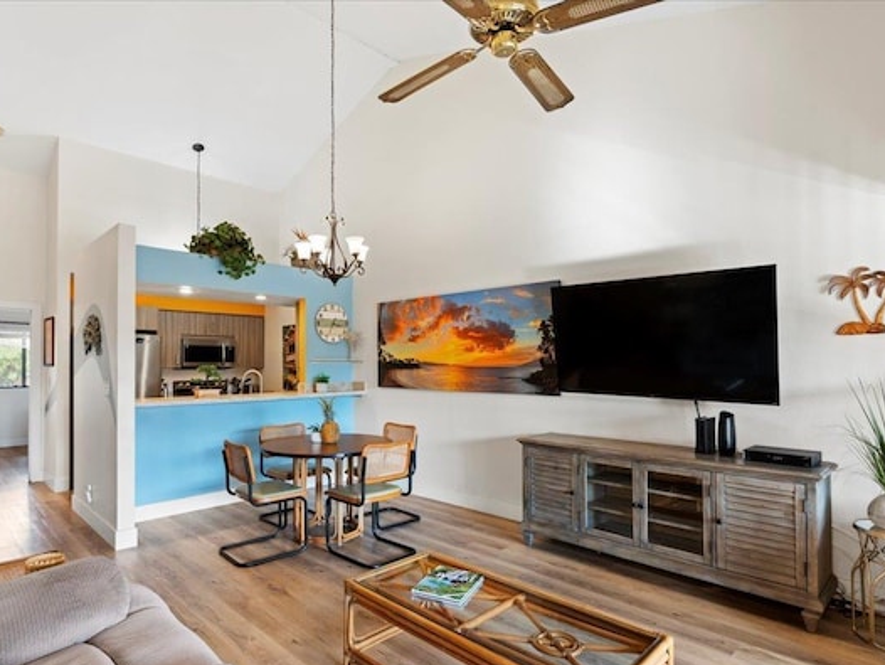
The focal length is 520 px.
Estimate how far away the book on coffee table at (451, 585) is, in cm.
227.7
